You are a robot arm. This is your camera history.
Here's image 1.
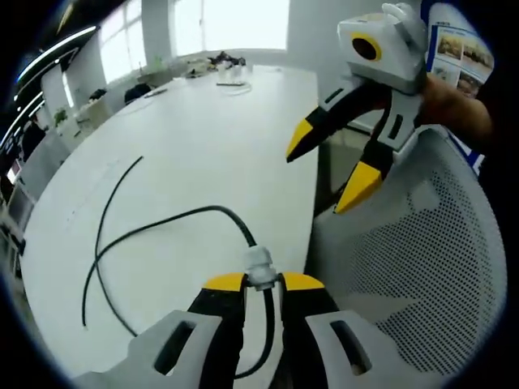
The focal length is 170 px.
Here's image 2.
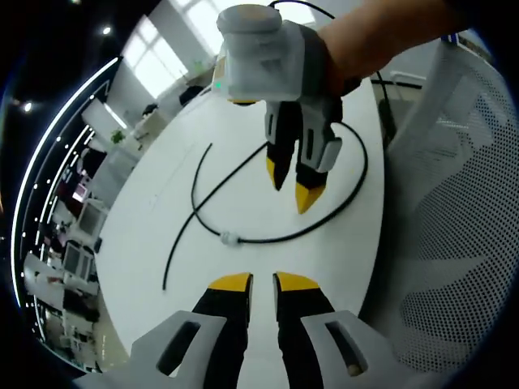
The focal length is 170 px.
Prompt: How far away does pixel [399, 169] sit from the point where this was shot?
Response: 210mm

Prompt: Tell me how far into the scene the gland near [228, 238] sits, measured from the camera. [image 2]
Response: 282mm

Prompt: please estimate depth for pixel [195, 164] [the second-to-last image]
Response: 370mm

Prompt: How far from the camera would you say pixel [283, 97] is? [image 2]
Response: 92mm

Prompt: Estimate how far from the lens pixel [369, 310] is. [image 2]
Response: 144mm

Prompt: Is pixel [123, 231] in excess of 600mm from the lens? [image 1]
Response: Nope

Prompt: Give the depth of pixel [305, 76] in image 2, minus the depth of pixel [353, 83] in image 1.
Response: -43mm

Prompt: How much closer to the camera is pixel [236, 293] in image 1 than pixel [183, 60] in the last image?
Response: 1826mm

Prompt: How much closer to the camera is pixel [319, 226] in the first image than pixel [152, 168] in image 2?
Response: 390mm

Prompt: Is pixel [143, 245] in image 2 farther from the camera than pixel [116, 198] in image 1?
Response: Yep

